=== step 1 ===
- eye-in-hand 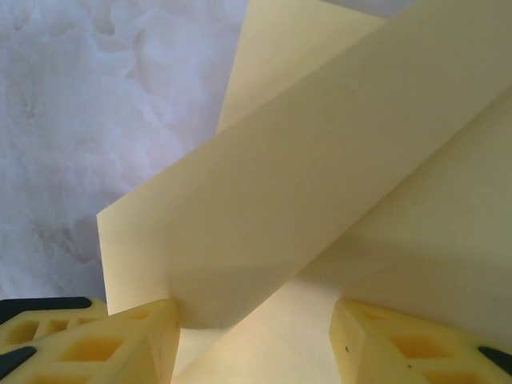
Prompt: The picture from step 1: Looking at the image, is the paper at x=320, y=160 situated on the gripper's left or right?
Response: right

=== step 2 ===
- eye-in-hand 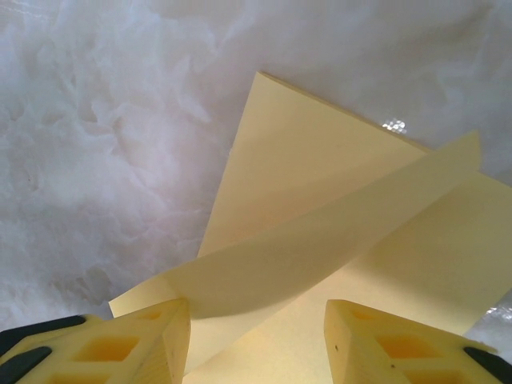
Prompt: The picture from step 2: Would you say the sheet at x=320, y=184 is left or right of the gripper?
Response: right

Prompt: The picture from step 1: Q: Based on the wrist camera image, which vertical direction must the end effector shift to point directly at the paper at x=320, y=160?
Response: up

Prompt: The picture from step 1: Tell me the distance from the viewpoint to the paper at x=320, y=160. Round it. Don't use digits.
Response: eight centimetres

